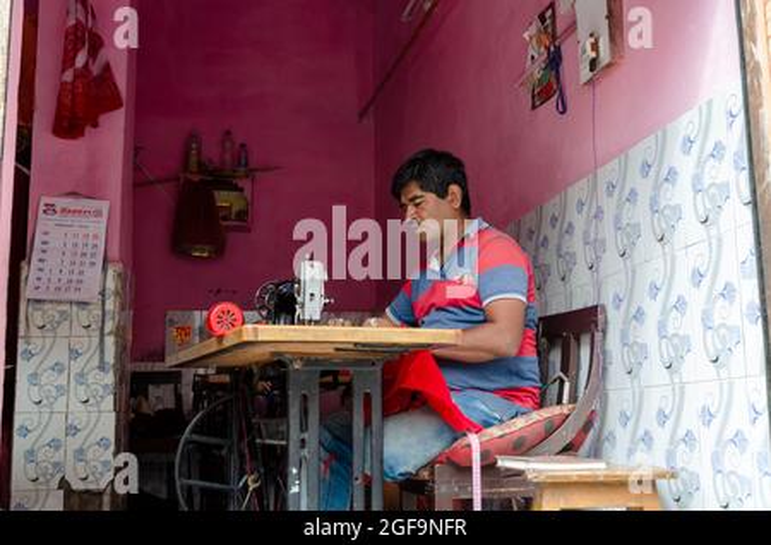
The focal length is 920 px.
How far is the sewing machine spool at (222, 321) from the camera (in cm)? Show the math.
Edges: (205, 320), (244, 320)
Real span ≈ 9.9 cm
Span in pixels = 244 - 205 = 39 px
Depth = focal length × real span / span in pixels = 920 × 9.9 / 39 = 233.5 cm
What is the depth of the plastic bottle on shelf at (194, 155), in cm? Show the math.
Edges: (195, 131), (192, 173)
Real span ≈ 30.8 cm
Span in pixels = √((195 - 192)² + (173 - 131)²) = 42 px
Depth = focal length × real span / span in pixels = 920 × 30.8 / 42 = 674.7 cm
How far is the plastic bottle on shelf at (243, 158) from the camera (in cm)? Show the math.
Edges: (243, 142), (243, 172)
Real span ≈ 22.0 cm
Span in pixels = 172 - 142 = 30 px
Depth = focal length × real span / span in pixels = 920 × 22.0 / 30 = 674.7 cm
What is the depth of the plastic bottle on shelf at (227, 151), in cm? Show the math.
Edges: (227, 128), (226, 170)
Real span ≈ 30.3 cm
Span in pixels = √((227 - 226)² + (170 - 128)²) = 42 px
Depth = focal length × real span / span in pixels = 920 × 30.3 / 42 = 663.7 cm
